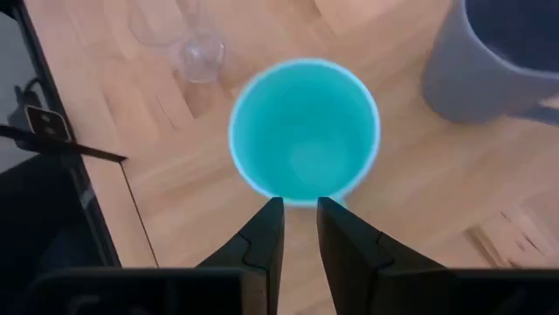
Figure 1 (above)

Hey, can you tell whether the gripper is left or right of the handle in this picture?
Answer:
Left
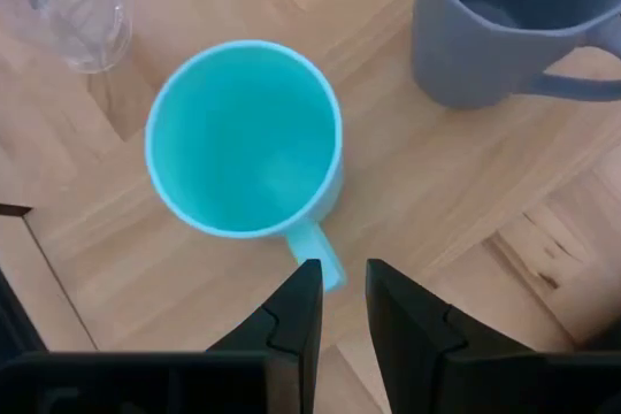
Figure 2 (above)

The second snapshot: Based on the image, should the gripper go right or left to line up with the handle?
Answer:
Right
